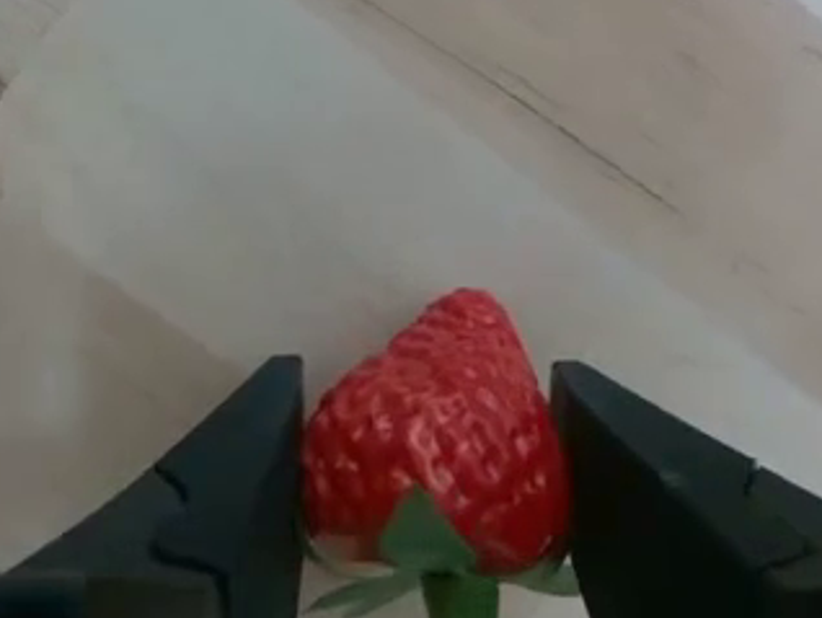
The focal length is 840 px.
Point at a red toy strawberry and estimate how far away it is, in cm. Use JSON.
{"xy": [432, 448], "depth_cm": 8.8}
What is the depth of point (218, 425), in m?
0.086
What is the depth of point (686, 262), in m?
0.122
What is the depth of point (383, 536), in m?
0.088
